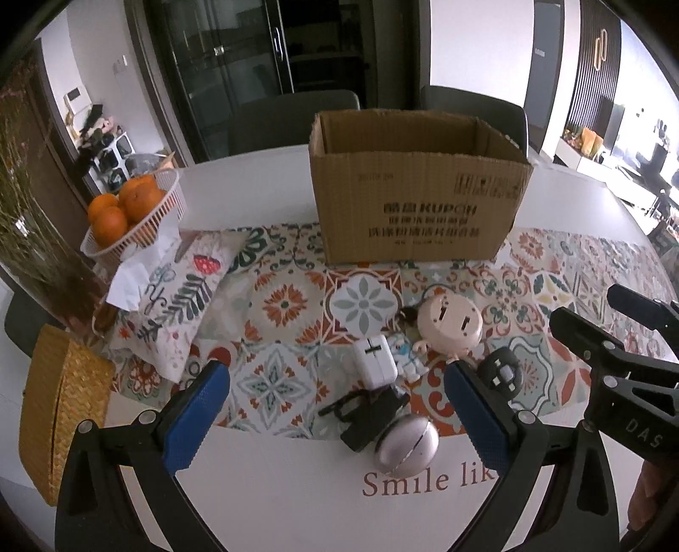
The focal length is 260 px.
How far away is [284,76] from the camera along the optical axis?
1.052 m

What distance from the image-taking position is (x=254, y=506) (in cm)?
17.9

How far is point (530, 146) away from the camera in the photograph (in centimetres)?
212.4

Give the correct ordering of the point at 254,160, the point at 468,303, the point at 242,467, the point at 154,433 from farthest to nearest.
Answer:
the point at 254,160 → the point at 468,303 → the point at 242,467 → the point at 154,433

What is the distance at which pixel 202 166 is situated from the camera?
1.882 feet

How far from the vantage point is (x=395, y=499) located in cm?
17.6

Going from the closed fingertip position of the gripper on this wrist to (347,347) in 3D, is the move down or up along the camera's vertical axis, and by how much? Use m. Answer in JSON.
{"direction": "down", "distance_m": 0.027}

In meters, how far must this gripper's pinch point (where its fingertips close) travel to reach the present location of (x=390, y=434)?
0.118

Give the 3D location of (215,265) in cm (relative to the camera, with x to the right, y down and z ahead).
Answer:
(-15.4, -3.0, 30.7)

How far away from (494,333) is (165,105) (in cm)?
186.2

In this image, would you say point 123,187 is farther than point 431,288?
Yes

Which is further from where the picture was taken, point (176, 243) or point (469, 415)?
point (176, 243)

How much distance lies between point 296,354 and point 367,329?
0.268 ft

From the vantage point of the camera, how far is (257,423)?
229 mm

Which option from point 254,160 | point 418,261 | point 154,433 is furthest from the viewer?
point 254,160

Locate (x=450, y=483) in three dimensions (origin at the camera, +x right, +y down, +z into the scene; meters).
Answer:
(0.108, 0.183, 0.178)

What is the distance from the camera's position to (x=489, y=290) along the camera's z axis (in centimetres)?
29.1

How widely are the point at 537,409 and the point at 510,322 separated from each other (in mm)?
112

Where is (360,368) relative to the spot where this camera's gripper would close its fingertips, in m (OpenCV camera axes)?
(0.021, 0.035, 0.090)

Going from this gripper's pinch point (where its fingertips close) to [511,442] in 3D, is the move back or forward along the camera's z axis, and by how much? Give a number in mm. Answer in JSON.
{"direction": "back", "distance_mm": 76}

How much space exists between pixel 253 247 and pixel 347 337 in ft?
0.649

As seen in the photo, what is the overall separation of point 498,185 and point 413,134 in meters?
0.154

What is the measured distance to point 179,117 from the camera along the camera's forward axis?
1176mm

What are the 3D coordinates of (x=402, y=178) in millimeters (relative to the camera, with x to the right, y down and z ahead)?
(60, -100, 216)

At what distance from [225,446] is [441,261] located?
13.27 inches

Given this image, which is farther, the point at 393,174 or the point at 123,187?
the point at 123,187

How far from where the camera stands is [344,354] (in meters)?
0.266
